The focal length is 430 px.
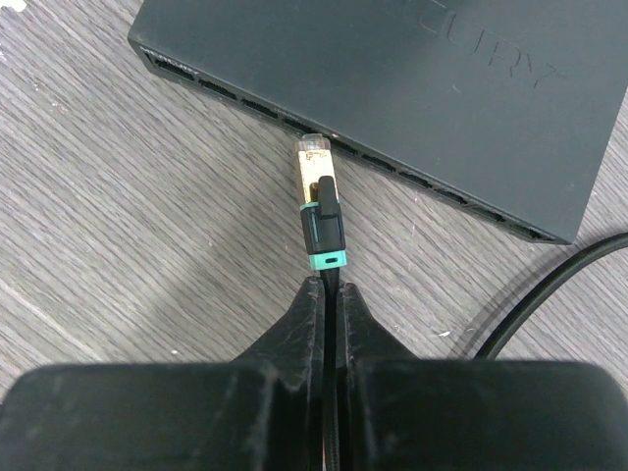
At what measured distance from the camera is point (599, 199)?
0.171 meters

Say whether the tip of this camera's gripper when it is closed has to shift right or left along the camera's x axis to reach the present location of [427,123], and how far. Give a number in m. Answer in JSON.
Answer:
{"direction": "right", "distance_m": 0.030}

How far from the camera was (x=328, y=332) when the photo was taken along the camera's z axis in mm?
106

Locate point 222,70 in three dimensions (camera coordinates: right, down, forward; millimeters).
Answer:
(-27, -50, 130)

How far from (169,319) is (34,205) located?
5.7cm

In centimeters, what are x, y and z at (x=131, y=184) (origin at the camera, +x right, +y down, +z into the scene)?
(-6.2, -1.7, 14.8)

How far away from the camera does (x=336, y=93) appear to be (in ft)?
0.438

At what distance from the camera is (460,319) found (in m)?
0.162

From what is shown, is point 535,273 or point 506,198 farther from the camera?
point 535,273

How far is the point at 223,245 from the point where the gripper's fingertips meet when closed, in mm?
42

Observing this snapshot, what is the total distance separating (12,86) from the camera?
14.5cm

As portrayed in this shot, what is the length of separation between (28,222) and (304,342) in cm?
11.0

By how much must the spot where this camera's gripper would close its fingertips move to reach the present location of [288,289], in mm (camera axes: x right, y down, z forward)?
(-16, 0, 5)

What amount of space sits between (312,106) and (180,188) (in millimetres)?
55

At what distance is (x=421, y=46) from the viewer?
0.137 metres

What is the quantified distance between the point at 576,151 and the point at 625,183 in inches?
2.01

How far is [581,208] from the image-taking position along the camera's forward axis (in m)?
0.143

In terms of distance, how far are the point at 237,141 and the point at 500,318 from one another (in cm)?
12.2

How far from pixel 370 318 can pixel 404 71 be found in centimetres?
8.2

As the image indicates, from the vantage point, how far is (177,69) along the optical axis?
0.145m

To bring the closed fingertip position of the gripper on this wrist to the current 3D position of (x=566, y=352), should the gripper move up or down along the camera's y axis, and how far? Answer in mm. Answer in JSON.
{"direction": "down", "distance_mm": 29}

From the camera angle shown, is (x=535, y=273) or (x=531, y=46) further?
(x=535, y=273)

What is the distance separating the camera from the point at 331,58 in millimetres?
133

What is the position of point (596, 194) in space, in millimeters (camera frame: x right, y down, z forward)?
(119, -17, 171)

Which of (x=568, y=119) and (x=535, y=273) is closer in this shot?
(x=568, y=119)
